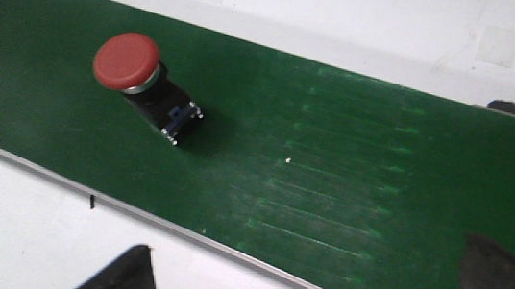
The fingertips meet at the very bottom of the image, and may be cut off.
Question: Is the red button @ (127, 60) left or right of the robot hand?
Answer: left

Question: What's the z-distance of the red button @ (127, 60) from the camera, in mm? Digits only.
Answer: 259

Question: Gripper frame: the red button @ (127, 60)'s up/down offset from the tool axis, in mm? Digits only. Positive means up.
Answer: 25

